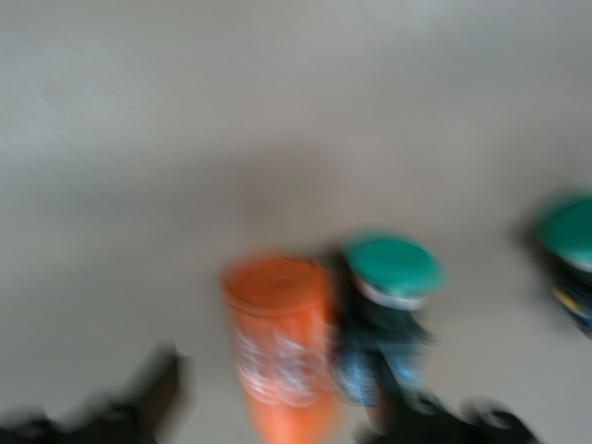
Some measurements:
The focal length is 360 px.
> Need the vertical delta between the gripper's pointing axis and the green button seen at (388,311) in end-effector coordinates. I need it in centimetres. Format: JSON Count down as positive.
{"down_cm": -2.6}
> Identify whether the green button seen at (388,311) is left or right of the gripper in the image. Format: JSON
{"estimate": "right"}
